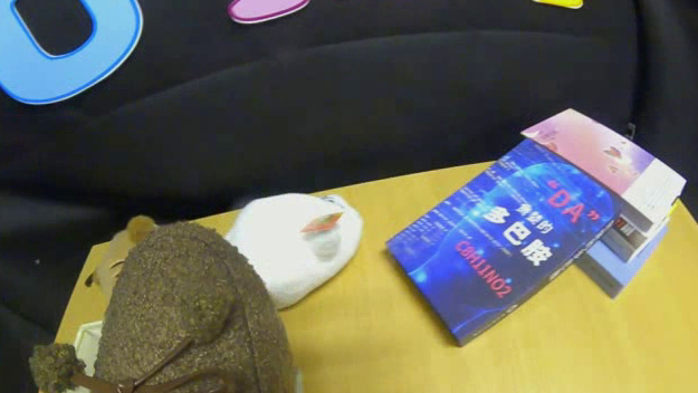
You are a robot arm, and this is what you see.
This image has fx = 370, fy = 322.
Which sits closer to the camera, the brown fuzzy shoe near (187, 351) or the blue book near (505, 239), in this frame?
brown fuzzy shoe

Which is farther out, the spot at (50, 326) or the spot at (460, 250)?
spot at (50, 326)

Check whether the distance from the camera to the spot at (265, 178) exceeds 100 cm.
nope

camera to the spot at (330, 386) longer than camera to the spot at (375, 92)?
nope

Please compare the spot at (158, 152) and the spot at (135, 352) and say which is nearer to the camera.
spot at (135, 352)

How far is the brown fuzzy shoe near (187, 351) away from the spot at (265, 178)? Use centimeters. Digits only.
58.7

